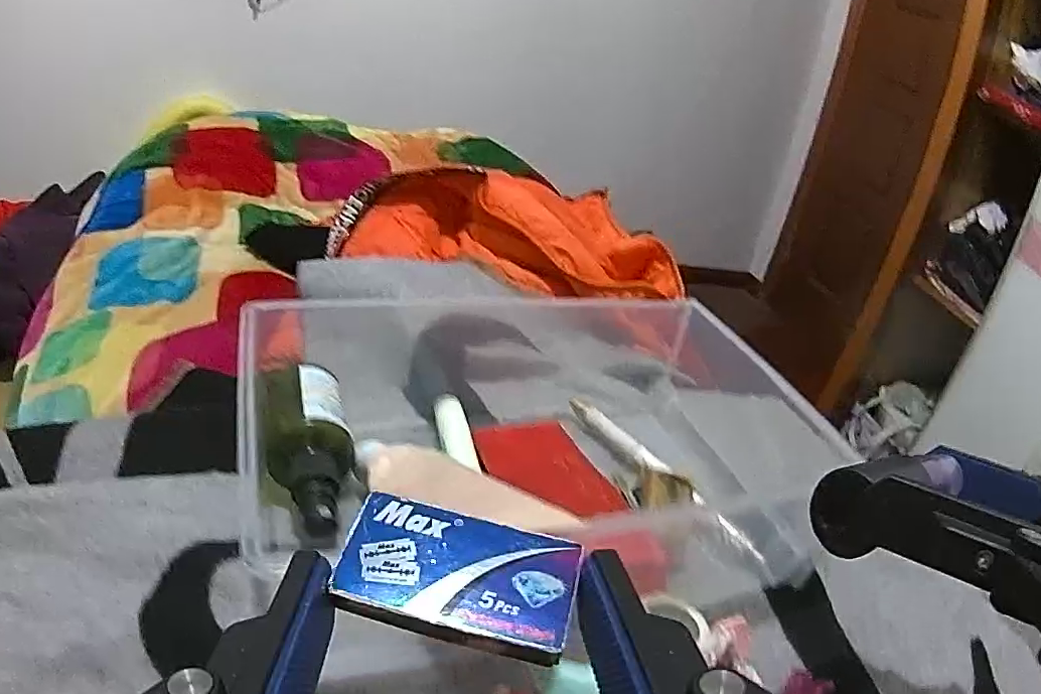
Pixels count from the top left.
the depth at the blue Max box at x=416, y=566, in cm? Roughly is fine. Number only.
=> 12
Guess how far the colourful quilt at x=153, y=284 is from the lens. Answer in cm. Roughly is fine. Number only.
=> 61
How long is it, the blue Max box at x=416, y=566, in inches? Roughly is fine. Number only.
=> 2
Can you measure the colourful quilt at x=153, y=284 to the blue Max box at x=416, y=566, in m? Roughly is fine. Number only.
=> 0.61
